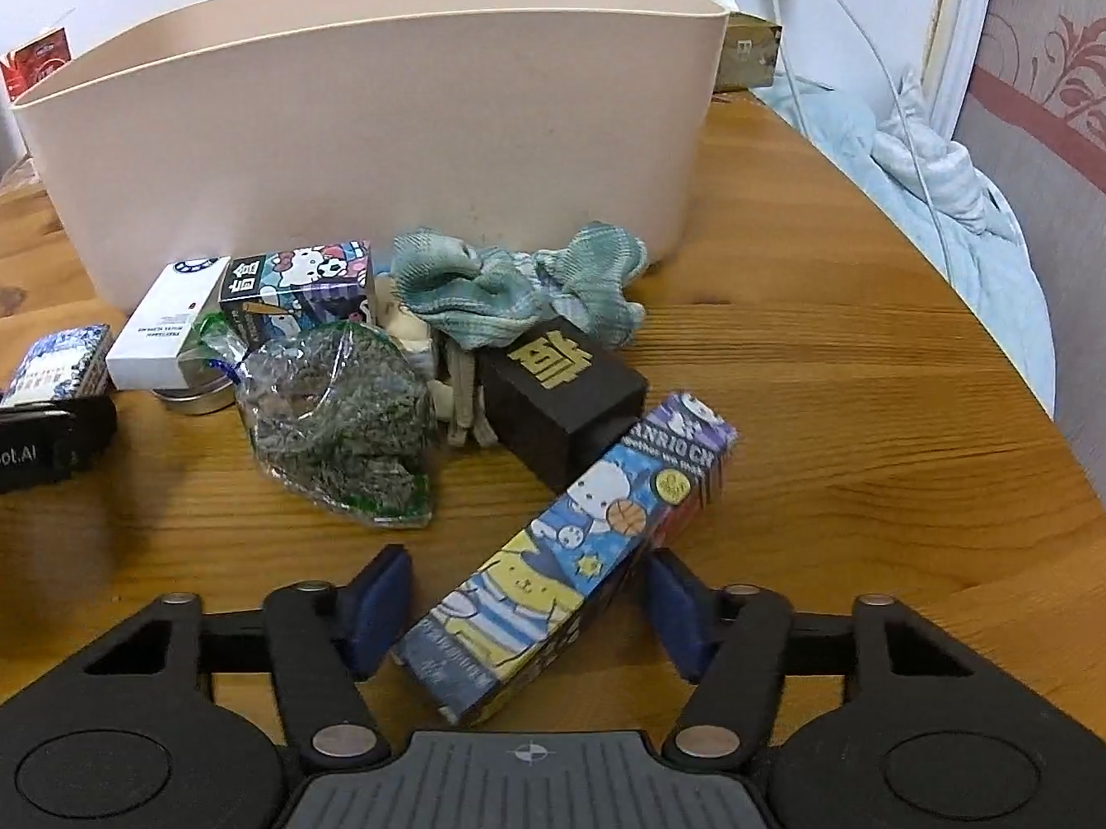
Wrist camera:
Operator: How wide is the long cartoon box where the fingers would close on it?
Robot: Around 2.4 cm across.
